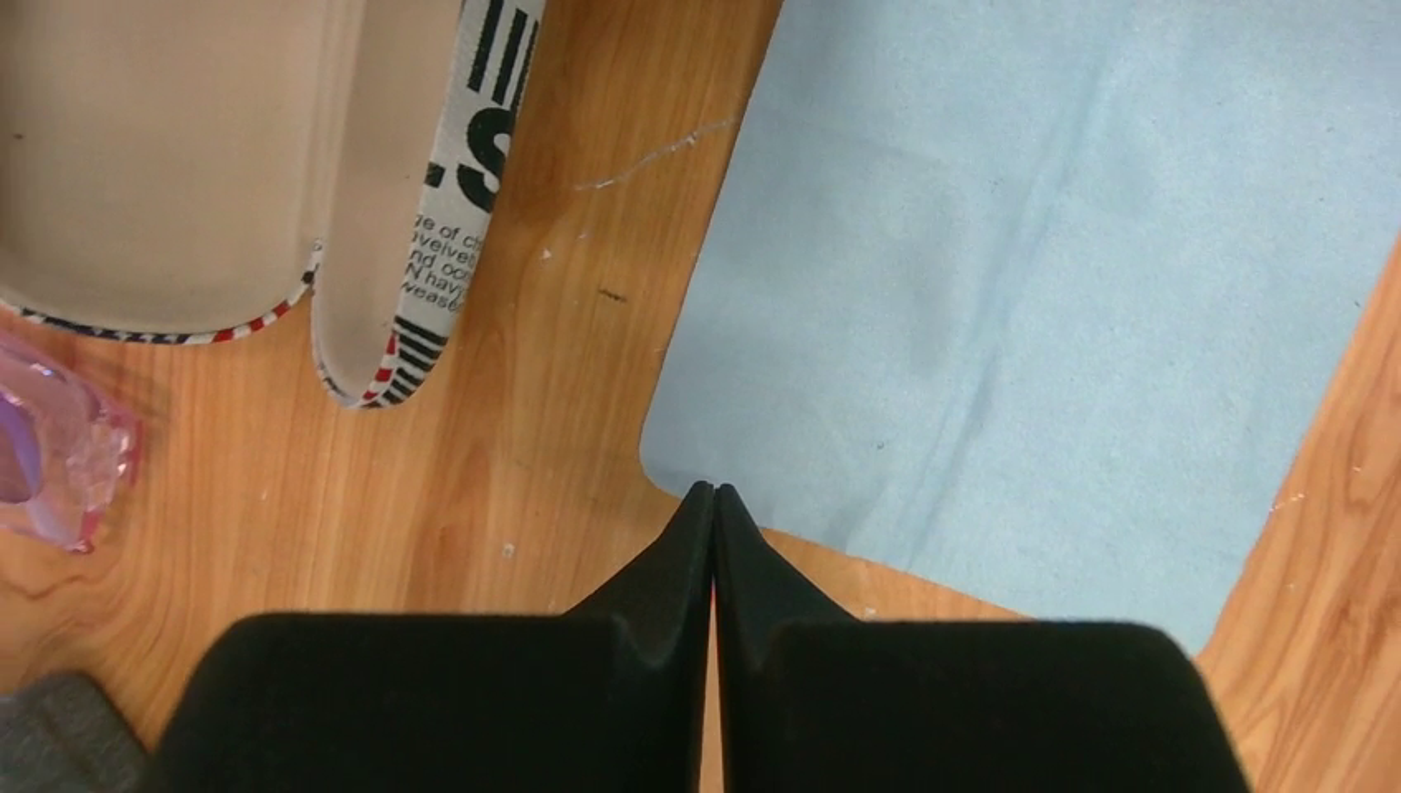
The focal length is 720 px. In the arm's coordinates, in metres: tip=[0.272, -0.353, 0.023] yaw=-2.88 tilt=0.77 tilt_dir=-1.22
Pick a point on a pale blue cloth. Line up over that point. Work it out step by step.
Pale blue cloth: pixel (1058, 222)
Where the gripper would land: (715, 480)
Offset right in the picture ~ 0.071 m
Offset up in the picture ~ 0.057 m
Picture right, in the arm's axes = (cos(yaw), sin(yaw)) = (cos(-2.88), sin(-2.88)) = (-0.966, -0.259)
Picture up, in the arm's axes = (-sin(yaw), cos(yaw)) = (0.259, -0.966)
Move = offset right * picture right + offset up * picture up = 0.071 * (-0.966, -0.259) + 0.057 * (0.259, -0.966) = (-0.054, -0.073) m
Goal = tip + move = (0.272, -0.353) + (-0.054, -0.073) = (0.218, -0.426) m
Length of the move = sqrt((-0.054)**2 + (-0.073)**2) = 0.091 m
Lined up before the move (within 0.02 m)? 0.091 >= 0.02, so no
